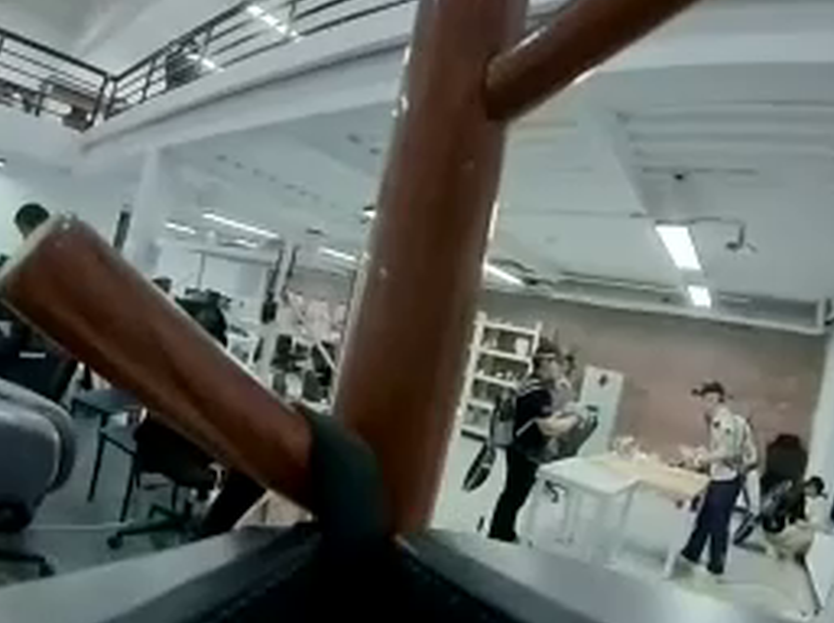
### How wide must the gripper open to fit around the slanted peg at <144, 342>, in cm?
To grasp the slanted peg at <144, 342>, the gripper must open about 1.8 cm.

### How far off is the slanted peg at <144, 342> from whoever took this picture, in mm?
The camera sees the slanted peg at <144, 342> at a depth of 86 mm.

